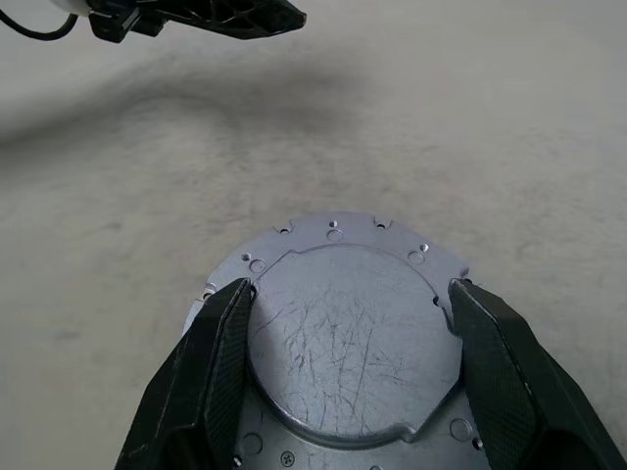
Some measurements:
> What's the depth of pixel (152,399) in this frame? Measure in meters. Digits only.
0.067
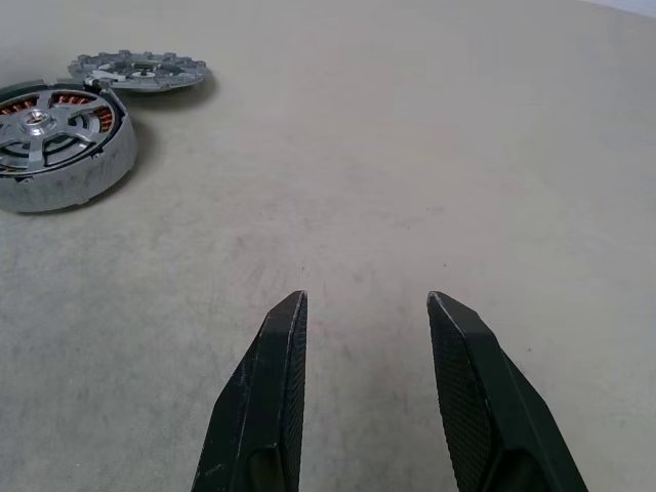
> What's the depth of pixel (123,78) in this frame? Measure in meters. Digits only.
0.236
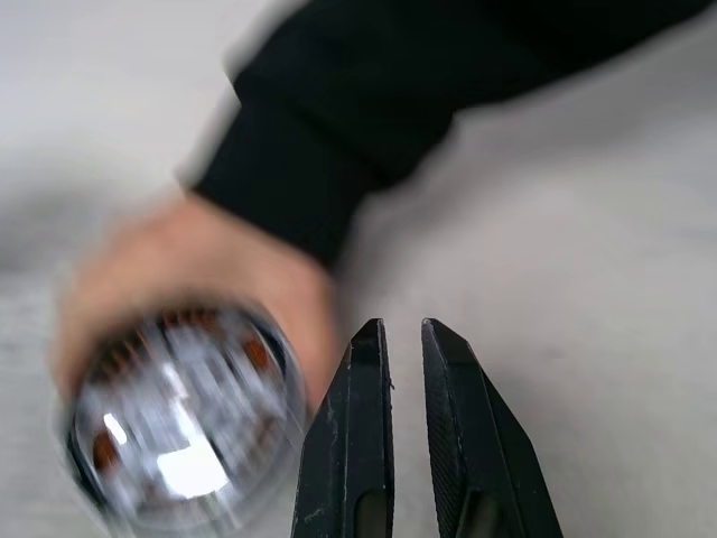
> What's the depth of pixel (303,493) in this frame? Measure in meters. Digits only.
0.061
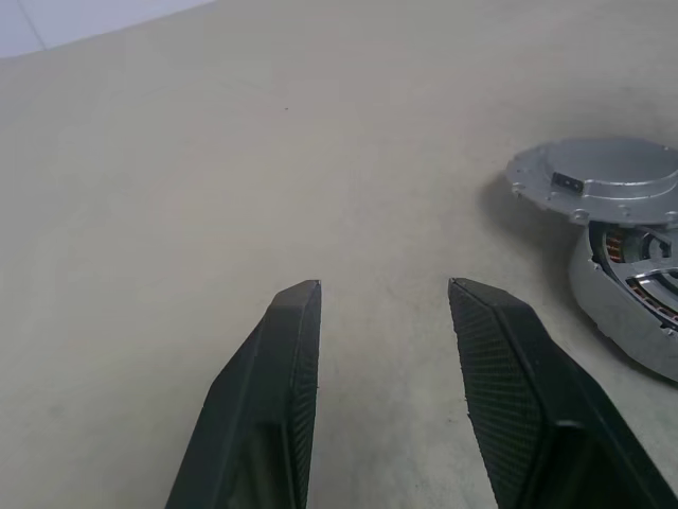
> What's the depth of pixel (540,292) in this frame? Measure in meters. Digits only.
0.181
